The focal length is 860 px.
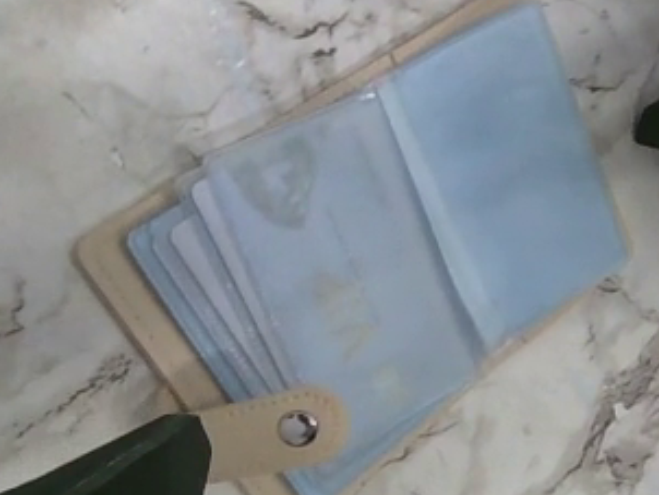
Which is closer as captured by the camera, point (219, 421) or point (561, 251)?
point (219, 421)

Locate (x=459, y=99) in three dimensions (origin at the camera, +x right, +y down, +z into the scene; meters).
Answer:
(0.038, -0.043, 0.254)

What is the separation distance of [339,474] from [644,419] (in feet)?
0.456

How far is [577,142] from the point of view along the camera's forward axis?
0.271 meters

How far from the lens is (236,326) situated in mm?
230

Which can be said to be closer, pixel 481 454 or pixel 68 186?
pixel 68 186

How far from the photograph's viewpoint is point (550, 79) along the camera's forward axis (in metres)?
0.267

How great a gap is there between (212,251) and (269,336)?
0.027 m

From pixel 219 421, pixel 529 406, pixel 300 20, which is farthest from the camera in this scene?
pixel 529 406

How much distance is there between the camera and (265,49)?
0.238 metres

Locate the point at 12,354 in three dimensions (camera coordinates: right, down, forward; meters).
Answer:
(-0.074, 0.026, 0.215)

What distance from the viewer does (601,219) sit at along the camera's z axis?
276 mm

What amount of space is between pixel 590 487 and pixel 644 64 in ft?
0.518

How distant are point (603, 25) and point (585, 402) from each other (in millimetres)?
134

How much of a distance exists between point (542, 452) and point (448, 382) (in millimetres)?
61

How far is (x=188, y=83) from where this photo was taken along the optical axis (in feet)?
0.755

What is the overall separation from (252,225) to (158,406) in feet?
0.176

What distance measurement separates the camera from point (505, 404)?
28.4 cm

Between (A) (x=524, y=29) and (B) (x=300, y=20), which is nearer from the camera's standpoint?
(B) (x=300, y=20)

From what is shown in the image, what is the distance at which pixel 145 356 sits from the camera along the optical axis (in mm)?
228

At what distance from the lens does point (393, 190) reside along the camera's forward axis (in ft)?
0.805

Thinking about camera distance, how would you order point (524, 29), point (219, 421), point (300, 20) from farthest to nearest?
point (524, 29) → point (300, 20) → point (219, 421)

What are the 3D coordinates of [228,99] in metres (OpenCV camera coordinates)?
(-0.025, -0.038, 0.235)
